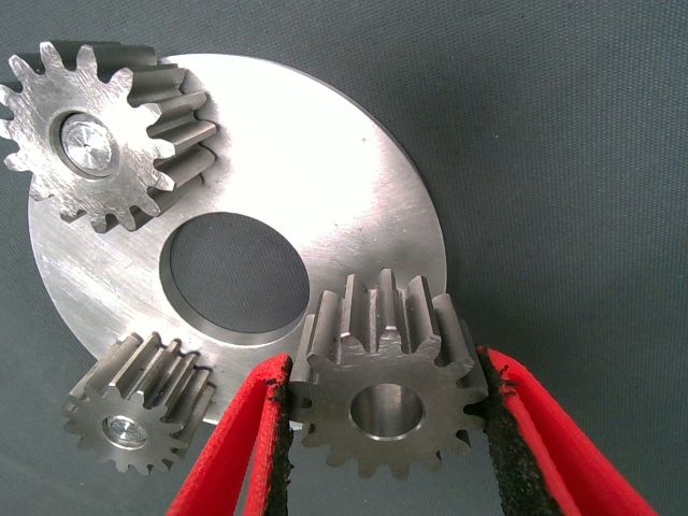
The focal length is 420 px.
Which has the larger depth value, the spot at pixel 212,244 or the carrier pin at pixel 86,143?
the spot at pixel 212,244
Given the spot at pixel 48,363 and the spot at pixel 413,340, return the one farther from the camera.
the spot at pixel 48,363
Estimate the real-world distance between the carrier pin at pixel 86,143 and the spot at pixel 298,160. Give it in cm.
4.6 cm
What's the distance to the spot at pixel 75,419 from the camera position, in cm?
11.8 cm
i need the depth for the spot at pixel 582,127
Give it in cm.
10.1 cm
